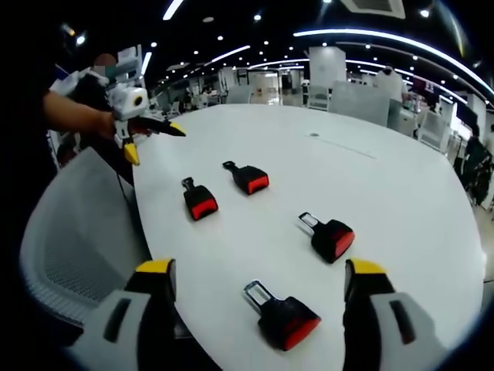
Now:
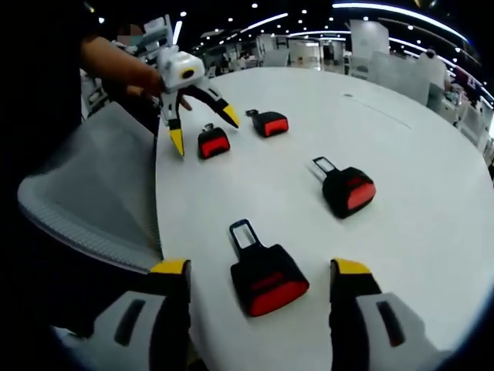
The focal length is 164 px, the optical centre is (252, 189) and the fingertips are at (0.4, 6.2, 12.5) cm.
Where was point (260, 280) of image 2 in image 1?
[287, 325]
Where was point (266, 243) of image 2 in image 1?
[280, 297]
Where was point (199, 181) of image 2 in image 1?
[197, 244]
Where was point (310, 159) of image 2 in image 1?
[296, 216]
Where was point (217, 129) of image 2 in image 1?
[201, 187]
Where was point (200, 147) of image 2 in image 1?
[189, 208]
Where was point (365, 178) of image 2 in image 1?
[346, 229]
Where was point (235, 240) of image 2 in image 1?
[252, 299]
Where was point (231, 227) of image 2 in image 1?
[246, 289]
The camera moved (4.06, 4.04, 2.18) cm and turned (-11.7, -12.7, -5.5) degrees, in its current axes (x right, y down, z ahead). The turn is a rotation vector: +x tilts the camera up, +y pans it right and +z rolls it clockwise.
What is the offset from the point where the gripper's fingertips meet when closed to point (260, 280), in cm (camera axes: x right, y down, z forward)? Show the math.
Same point in image 1: (287, 325)
Lens distortion: too large to triangulate
Depth by eye ≈ 10.1 cm
Right of the camera ≈ 0.6 cm
Down from the camera ≈ 6.3 cm
From the fingertips = (right, down, depth) - fingertips = (0.6, 6.3, 10.1) - (0.4, 6.2, 12.5) = (0.2, 0.1, -2.4) cm
Between the fingers? yes
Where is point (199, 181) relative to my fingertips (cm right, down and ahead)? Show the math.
Same point in image 1: (197, 244)
Lens distortion: too large to triangulate
Depth by eye ≈ 23.1 cm
Right of the camera ≈ -7.8 cm
Down from the camera ≈ -1.3 cm
From the fingertips = (right, down, depth) - fingertips = (-7.8, -1.3, 23.1) - (0.4, 6.2, 12.5) = (-8.2, -7.5, 10.6) cm
Between the fingers? no
